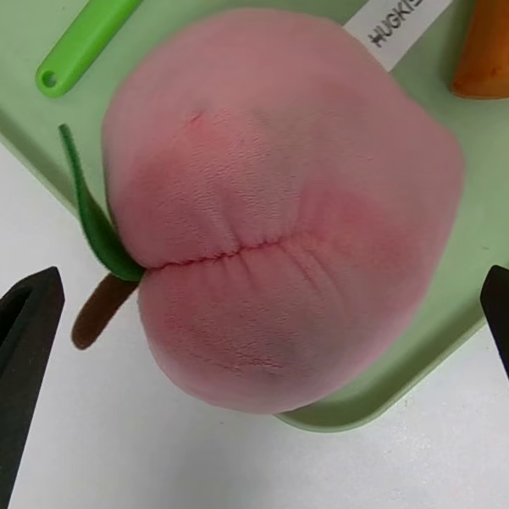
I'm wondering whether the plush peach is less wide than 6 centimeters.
No

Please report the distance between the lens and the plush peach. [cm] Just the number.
13.9

